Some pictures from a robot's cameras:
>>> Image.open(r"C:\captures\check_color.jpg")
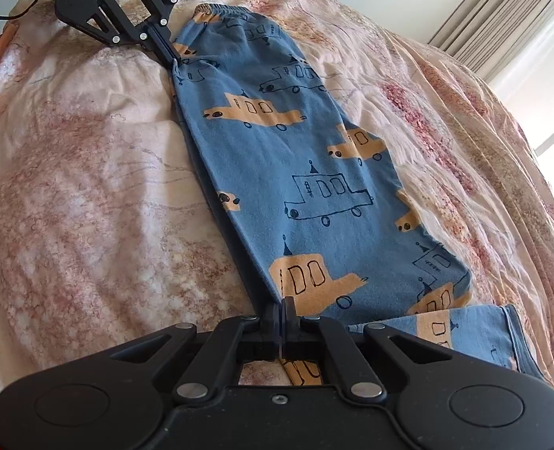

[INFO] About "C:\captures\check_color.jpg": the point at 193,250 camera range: 164 mm
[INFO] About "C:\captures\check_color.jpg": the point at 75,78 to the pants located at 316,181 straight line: 229 mm
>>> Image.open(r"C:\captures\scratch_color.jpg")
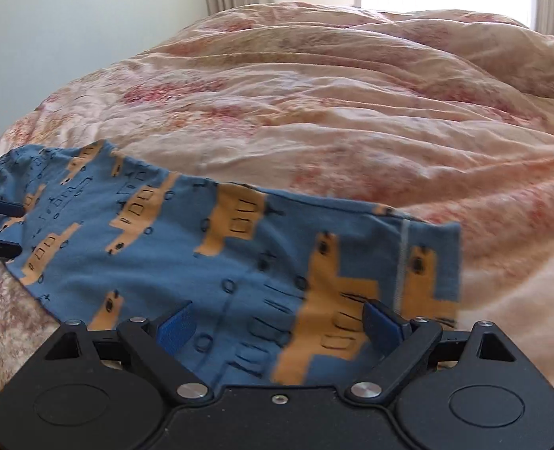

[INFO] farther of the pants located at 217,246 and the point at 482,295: the pants located at 217,246
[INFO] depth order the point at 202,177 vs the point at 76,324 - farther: the point at 202,177
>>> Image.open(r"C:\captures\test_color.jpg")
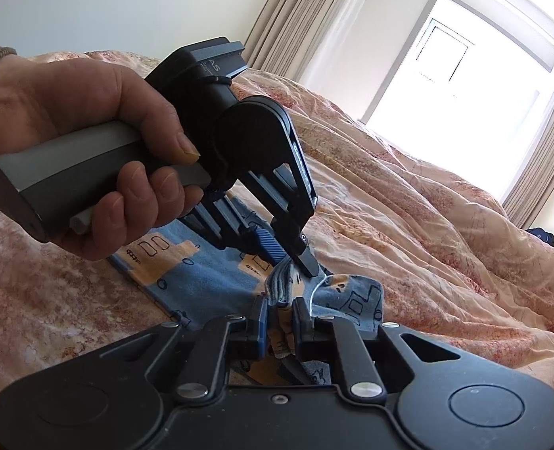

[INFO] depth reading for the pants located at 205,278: 232 mm
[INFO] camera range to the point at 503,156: 2138 mm
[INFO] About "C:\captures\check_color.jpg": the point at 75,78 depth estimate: 184 mm
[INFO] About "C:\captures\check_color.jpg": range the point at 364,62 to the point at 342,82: 197 mm
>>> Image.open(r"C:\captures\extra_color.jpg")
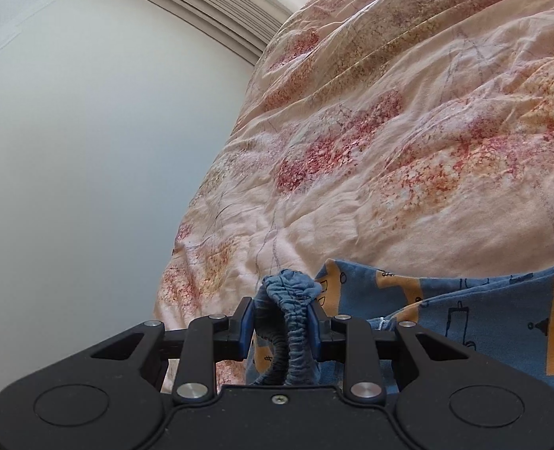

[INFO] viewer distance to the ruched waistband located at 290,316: 120 mm
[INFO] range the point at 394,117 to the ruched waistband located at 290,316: 311 mm
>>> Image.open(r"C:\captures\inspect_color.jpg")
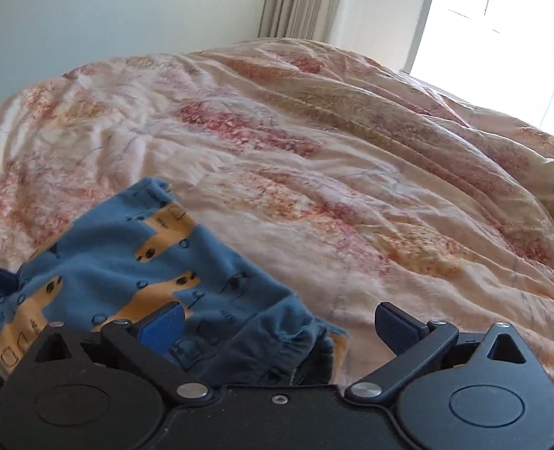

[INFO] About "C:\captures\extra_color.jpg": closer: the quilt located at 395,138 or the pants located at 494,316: the pants
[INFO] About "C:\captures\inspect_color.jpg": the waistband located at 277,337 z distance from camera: 142 mm
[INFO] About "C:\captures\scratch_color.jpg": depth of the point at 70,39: 1241 mm
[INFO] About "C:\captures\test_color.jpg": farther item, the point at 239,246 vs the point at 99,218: the point at 239,246
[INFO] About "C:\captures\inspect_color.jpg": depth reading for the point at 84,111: 405 mm
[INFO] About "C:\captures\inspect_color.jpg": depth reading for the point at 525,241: 345 mm
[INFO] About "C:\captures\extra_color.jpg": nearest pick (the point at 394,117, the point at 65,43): the point at 394,117
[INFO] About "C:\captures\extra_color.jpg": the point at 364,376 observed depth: 60 mm
